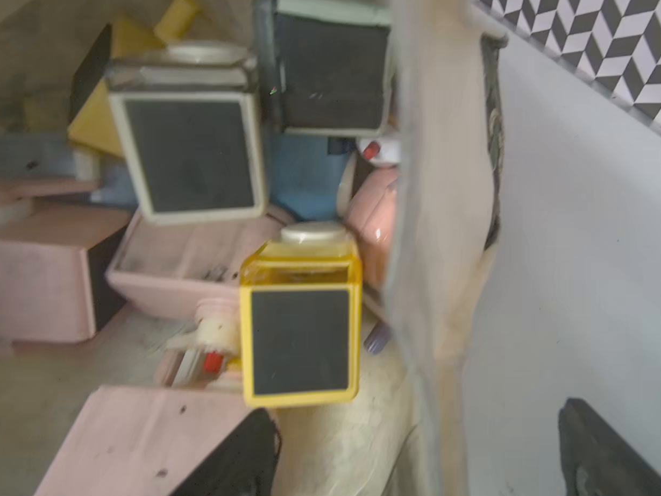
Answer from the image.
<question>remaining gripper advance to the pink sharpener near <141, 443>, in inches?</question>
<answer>1.1 inches</answer>
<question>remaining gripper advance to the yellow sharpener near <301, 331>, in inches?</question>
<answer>1.8 inches</answer>
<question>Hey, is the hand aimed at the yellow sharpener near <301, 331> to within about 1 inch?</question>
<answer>no</answer>
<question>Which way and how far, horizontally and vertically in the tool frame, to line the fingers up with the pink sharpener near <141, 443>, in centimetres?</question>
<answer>left 9.8 centimetres / down 5.1 centimetres</answer>
